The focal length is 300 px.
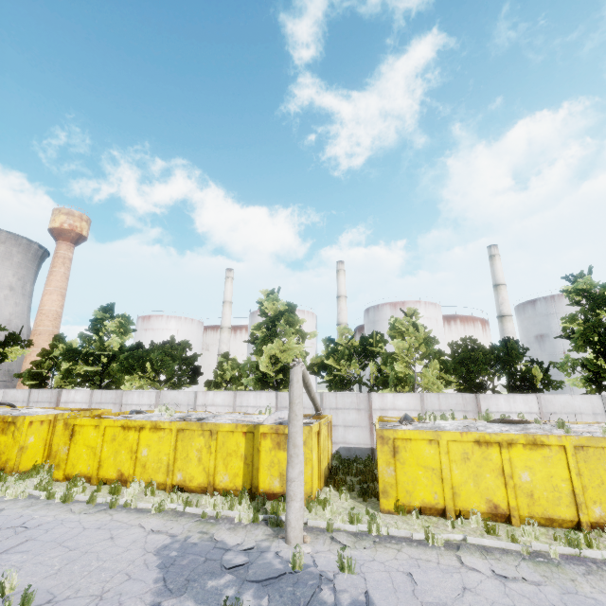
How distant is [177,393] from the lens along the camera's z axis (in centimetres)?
2100

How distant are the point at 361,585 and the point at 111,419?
39.3 feet

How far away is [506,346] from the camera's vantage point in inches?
833

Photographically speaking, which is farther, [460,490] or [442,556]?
[460,490]

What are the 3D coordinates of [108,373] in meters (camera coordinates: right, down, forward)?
(-17.43, 6.32, 27.14)

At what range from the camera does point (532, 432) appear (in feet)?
33.4

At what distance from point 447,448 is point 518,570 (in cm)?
344

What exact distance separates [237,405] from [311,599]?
1450 cm

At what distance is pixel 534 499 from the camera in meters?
9.34

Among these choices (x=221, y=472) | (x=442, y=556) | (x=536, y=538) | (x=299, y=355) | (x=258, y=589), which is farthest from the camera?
(x=299, y=355)

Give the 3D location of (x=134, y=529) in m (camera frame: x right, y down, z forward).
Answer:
(-4.94, 6.67, 8.91)

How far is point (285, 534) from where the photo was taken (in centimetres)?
827

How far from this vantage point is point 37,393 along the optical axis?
23.6m

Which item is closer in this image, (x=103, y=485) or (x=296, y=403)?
(x=296, y=403)

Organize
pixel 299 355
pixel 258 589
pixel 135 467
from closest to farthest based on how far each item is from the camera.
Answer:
1. pixel 258 589
2. pixel 135 467
3. pixel 299 355

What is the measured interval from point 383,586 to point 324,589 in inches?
50.9

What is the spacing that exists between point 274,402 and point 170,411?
6.71m

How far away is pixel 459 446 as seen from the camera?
10148 mm

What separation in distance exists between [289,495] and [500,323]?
46332 millimetres

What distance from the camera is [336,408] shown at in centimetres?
1819

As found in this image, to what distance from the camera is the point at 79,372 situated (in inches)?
1002

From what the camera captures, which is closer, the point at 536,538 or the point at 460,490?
the point at 536,538

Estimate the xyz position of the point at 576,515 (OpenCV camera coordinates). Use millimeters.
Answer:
(8128, 6325, 9016)
